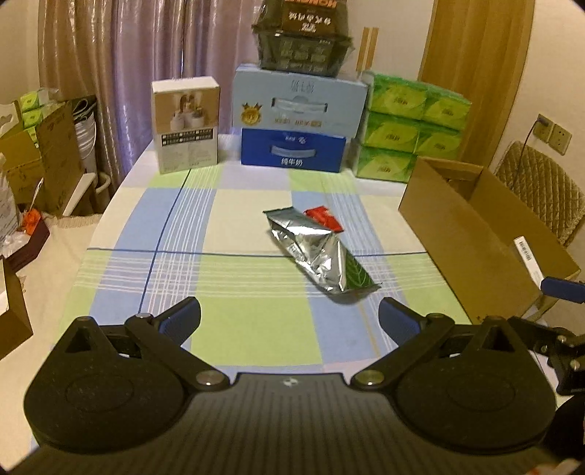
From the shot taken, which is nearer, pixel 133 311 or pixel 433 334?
pixel 433 334

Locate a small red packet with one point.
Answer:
[324,218]

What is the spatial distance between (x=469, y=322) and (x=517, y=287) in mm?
108

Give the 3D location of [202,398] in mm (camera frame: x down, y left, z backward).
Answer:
(37, 20, -52)

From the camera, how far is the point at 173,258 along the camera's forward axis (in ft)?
1.216

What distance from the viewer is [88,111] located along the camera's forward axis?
1012 mm

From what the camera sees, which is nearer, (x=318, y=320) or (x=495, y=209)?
(x=318, y=320)

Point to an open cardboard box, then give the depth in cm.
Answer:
[475, 234], 33.1 cm

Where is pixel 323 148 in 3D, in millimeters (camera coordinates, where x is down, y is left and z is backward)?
(-189, -73, -581)

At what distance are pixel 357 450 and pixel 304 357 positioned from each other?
0.882 ft

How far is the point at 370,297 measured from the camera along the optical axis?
364 millimetres

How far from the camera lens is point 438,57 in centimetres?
61.0

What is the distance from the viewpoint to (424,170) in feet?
1.455

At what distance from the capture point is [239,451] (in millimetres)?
38

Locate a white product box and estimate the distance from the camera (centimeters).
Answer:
[185,124], 48.4 centimeters

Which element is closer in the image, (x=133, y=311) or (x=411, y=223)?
(x=133, y=311)

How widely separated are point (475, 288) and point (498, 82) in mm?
871

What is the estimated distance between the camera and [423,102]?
50.1 centimetres

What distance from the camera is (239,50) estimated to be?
48.35 inches

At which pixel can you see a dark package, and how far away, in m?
[302,40], 0.425 m

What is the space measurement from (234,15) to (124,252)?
4.547ft
